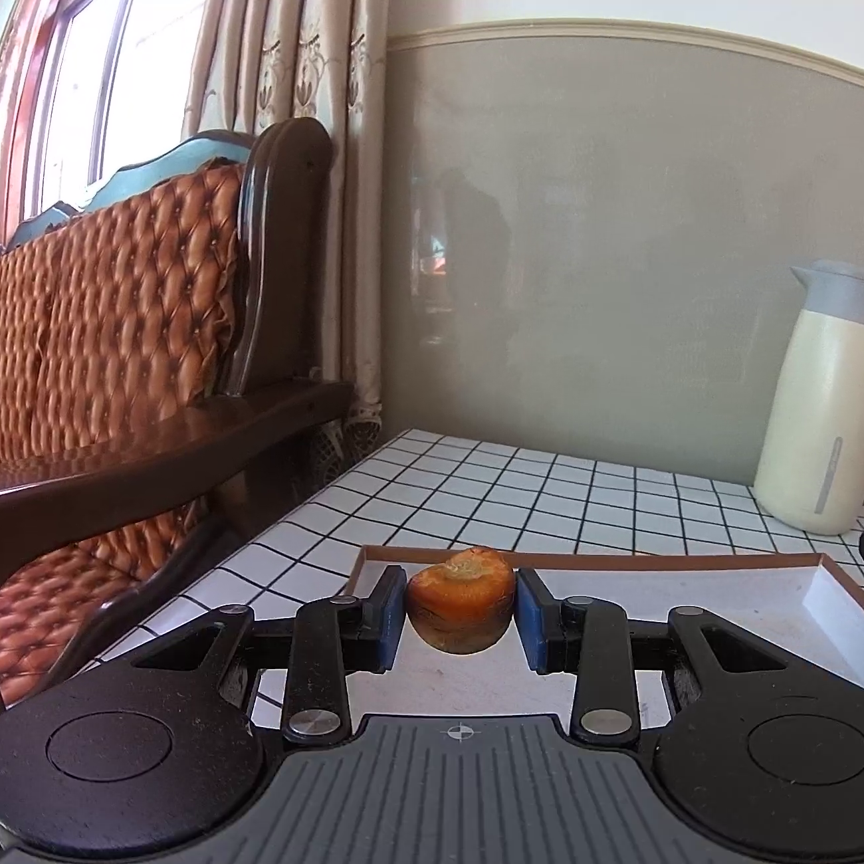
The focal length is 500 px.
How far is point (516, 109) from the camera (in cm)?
51.6
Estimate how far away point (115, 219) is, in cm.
55.1
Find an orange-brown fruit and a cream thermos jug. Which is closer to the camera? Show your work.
Orange-brown fruit: at (459, 601), depth ≈ 12.9 cm
Cream thermos jug: at (832, 394), depth ≈ 38.1 cm
Comparison: 12.9 < 38.1
Closer to the camera: orange-brown fruit
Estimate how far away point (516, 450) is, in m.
0.61
